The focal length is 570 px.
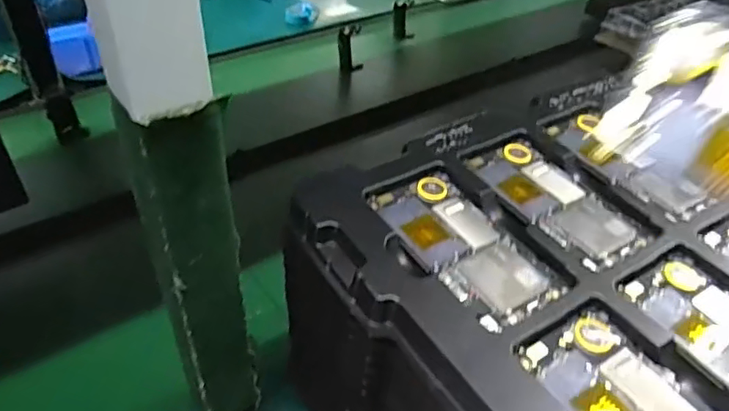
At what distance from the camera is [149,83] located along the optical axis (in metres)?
0.264

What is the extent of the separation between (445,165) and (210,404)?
0.803 ft

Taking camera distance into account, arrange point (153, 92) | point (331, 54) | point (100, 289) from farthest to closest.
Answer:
1. point (331, 54)
2. point (100, 289)
3. point (153, 92)

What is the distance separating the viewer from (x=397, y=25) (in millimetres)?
1129

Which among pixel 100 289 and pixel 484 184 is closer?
pixel 484 184

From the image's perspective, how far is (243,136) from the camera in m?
0.815

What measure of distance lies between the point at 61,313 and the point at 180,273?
18.78 inches

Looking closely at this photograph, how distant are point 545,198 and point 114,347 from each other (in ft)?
1.699

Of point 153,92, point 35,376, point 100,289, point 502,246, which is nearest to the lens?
point 153,92

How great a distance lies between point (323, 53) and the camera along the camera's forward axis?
975 millimetres

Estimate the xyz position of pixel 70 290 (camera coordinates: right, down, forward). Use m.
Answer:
(-0.369, 0.106, 0.720)

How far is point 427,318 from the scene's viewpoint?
305 millimetres

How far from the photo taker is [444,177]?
1.325ft

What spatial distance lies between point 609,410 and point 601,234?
12.7 centimetres

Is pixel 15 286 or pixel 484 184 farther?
pixel 15 286

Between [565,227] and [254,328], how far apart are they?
348 mm

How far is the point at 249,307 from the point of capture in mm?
590

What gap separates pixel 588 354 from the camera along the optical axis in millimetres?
304

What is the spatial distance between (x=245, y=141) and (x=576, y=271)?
1.889 ft

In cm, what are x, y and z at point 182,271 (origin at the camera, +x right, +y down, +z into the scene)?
(-10.7, 3.9, 33.6)

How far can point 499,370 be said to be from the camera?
0.287 m

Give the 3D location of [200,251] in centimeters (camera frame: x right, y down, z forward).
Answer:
(-9.6, 2.7, 33.5)

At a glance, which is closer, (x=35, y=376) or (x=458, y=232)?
(x=458, y=232)
